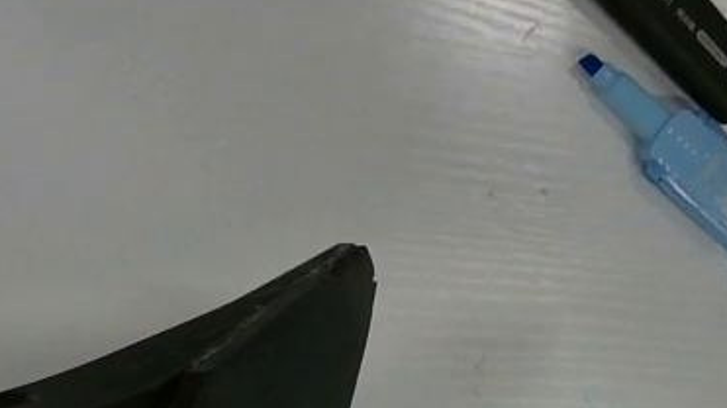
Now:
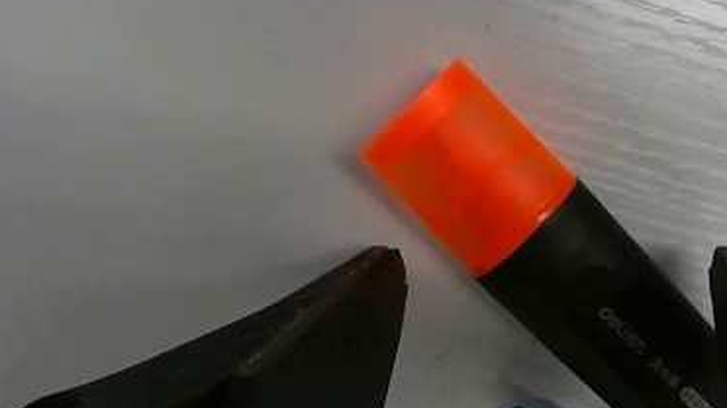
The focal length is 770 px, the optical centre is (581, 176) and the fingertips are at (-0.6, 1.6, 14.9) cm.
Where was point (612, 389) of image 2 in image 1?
[652, 35]
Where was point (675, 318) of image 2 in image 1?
out of view
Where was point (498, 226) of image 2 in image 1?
out of view
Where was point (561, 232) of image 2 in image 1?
out of view
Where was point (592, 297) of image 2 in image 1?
out of view
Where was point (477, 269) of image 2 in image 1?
out of view
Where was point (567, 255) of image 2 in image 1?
out of view
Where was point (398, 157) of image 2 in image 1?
out of view
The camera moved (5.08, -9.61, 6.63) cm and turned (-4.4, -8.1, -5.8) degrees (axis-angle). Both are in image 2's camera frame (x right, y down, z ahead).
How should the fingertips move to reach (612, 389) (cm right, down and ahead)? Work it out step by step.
Same point in image 1: (652, 35)
Lens distortion: small
With the camera's turn undone = (652, 35) rotated by (4.4, 8.1, 5.8) degrees = (784, -18)
Shift in y = -18 - 389 = -407 px
Pixels from centre = -18 - 176 = -194 px
Depth = (focal length · move down - pixels from centre · move ahead) / shift = (770 · (-9.61) - (-194) · 6.63) / (-407) = (-7399.7 - (-1286.22)) / (-407) = -6113.48 / (-407) = 15.0 cm
Right of the camera = (x - centre x) · depth / focal length = (612 - 581) · 15.0 / 770 = 0.6 cm
Down from the camera = (y - centre y) · depth / focal length = (389 - 176) · 15.0 / 770 = 4.1 cm
From the fingertips = (right, down, depth) - fingertips = (0.6, 4.1, 15.0) - (-0.6, 1.6, 14.9) = (1.2, 2.5, 0.1) cm
Would closing now pinch that exact spot? maybe
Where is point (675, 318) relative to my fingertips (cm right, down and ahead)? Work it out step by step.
Same point in image 1: out of view, so can't triangulate
Estimated depth ≈ 15.0 cm
Right of the camera = (x - centre x) · depth / focal length = (675 - 581) · 15.0 / 770 = 1.8 cm
Down from the camera = (y - centre y) · depth / focal length = (318 - 176) · 15.0 / 770 = 2.8 cm
From the fingertips = (right, down, depth) - fingertips = (1.8, 2.8, 15.0) - (-0.6, 1.6, 14.9) = (2.4, 1.2, 0.1) cm
Would closing now pinch that exact spot? maybe
